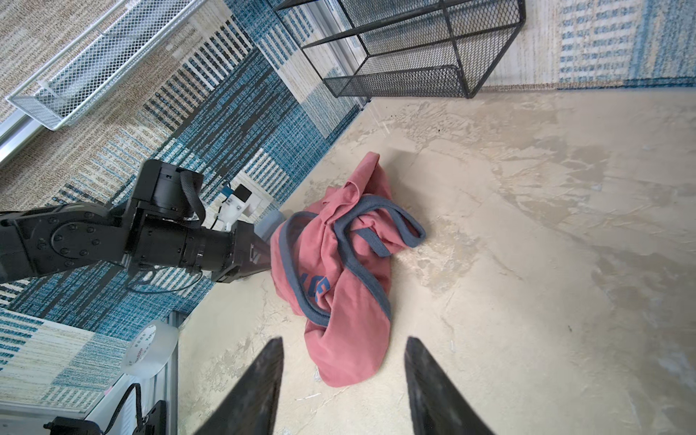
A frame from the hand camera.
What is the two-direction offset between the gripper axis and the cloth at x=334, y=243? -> Left 0.3 inches / down 3.4 inches.
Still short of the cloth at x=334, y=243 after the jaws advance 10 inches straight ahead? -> No.
